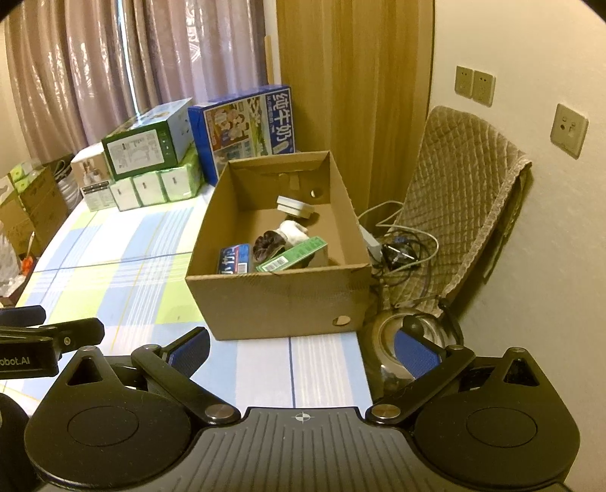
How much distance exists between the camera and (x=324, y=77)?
726 millimetres

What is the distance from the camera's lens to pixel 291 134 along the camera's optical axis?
790 mm

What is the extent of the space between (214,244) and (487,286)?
2.419 ft

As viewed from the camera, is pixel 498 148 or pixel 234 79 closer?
pixel 498 148

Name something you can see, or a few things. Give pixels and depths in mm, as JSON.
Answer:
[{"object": "open cardboard box", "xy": [280, 299], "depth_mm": 333}, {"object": "checked tablecloth", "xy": [125, 265], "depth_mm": 529}, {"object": "green carton", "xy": [292, 254], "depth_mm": 433}, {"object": "dark scrunchie", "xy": [267, 242], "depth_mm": 453}, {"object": "white adapter", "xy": [294, 206], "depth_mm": 545}]

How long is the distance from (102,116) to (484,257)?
206.2 centimetres

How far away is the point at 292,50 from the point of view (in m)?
0.656

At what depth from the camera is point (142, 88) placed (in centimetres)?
122.3

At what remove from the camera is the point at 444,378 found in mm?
68

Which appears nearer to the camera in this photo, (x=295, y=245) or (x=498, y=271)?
(x=295, y=245)

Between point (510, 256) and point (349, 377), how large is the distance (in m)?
0.565

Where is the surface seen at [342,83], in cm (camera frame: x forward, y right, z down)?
(74.6, 12.4, -54.9)

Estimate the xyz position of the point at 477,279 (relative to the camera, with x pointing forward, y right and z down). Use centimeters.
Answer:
(73.4, 52.6, 5.3)

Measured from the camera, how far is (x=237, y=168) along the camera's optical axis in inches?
21.70

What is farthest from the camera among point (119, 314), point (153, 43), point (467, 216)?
point (153, 43)

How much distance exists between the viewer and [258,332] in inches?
14.89

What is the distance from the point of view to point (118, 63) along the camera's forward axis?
3.496ft

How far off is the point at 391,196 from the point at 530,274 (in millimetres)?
652
